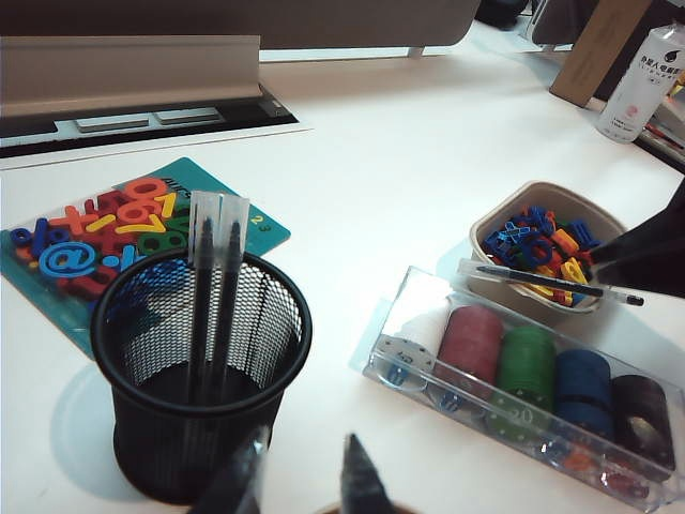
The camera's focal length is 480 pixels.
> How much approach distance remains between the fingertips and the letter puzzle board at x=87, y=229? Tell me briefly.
Approximately 241 mm.
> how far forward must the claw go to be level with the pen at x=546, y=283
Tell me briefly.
About 242 mm along the axis.
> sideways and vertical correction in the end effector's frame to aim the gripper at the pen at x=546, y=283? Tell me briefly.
Go 150 mm right and 111 mm down.
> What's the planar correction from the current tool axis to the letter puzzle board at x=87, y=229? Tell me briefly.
The gripper should go 177 mm left and 68 mm down.
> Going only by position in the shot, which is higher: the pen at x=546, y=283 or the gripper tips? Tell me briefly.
The pen at x=546, y=283 is higher in the shot.
